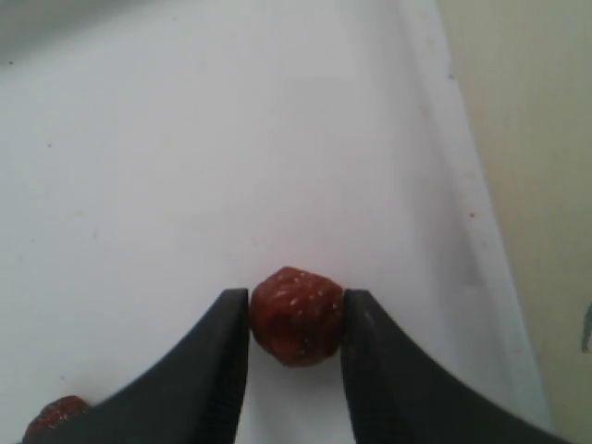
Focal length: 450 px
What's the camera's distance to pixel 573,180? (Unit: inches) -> 4.5 inches
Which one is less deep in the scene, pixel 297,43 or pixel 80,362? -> Pixel 297,43
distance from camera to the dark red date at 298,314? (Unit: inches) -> 4.4 inches
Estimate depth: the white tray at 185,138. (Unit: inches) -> 5.0 inches
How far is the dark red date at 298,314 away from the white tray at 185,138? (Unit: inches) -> 2.3 inches
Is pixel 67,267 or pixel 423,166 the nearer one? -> Pixel 423,166
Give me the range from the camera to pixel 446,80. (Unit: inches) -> 4.4 inches
